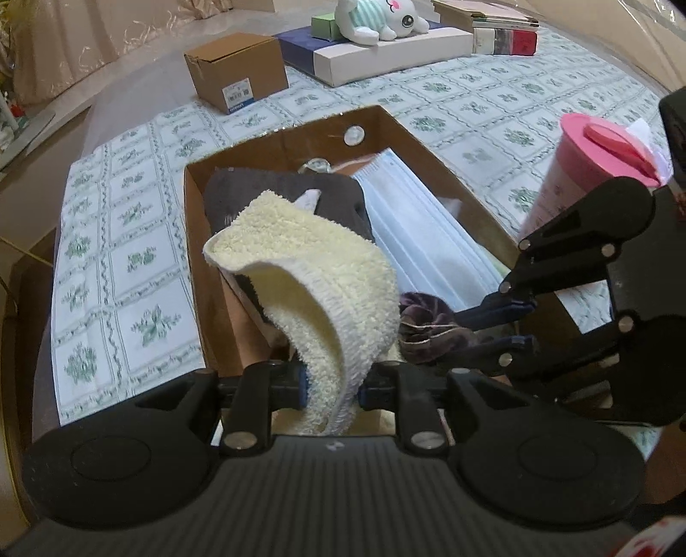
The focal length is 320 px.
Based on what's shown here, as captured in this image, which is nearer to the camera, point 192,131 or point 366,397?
point 366,397

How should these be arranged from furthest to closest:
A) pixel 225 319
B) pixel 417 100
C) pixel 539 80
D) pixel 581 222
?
1. pixel 539 80
2. pixel 417 100
3. pixel 225 319
4. pixel 581 222

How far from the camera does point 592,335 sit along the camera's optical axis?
102 mm

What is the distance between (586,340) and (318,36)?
654 mm

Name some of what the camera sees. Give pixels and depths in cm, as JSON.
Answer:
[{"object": "box", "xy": [275, 150], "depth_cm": 30.8}]

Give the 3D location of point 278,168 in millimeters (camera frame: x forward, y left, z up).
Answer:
(326, 60, 110)

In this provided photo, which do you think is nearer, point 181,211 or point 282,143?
point 282,143

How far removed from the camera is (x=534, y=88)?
459 millimetres

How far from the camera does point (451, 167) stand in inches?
13.52

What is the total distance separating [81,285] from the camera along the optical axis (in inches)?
11.28

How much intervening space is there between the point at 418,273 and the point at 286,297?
0.456 ft

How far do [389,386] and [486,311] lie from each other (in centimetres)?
9.9

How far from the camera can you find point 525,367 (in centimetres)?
12.5

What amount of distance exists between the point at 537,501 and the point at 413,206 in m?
0.229

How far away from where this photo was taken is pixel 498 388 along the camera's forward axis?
0.258 feet

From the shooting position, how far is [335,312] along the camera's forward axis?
0.104 m

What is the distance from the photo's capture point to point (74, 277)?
0.962 ft

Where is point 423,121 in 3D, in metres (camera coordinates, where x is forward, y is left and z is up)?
(0.399, -0.123, 0.207)
